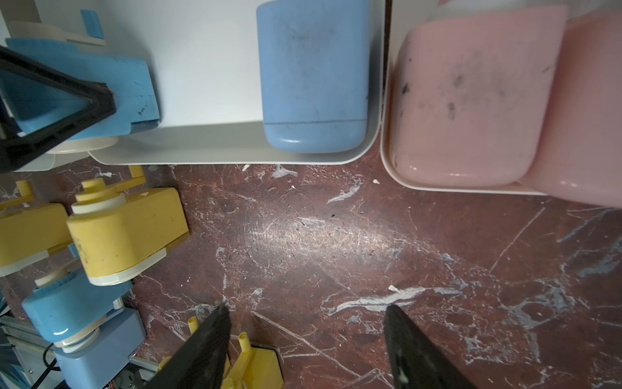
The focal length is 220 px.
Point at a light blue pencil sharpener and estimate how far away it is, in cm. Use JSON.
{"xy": [81, 318], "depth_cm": 25.9}
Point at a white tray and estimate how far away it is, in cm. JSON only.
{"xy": [193, 38], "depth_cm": 19.0}
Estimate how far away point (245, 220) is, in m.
0.235
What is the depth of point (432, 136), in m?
0.095
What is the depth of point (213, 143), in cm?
19.9
